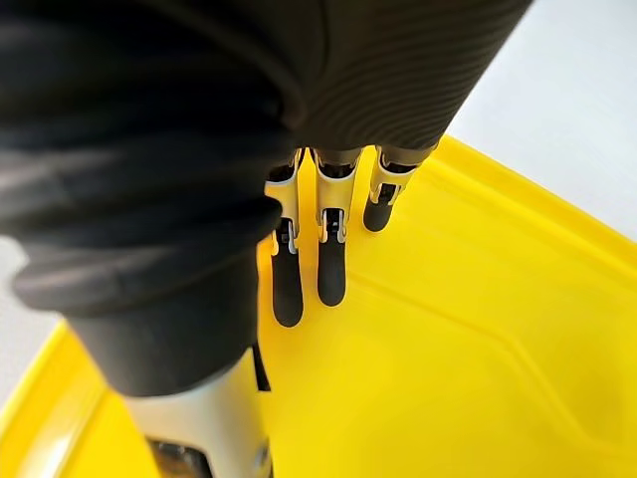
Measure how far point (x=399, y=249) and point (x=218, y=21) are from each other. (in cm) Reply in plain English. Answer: My estimate is 15.7 cm.
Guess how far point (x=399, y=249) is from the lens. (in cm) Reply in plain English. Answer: Somewhere near 18.0 cm.
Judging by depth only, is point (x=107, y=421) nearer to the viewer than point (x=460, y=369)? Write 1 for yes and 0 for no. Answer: 1
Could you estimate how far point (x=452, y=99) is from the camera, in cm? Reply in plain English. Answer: I'd estimate 7.1 cm.
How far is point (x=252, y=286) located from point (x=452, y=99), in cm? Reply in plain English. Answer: The distance is about 6.3 cm.
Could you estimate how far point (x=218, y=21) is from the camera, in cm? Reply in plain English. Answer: Looks like 4.2 cm.
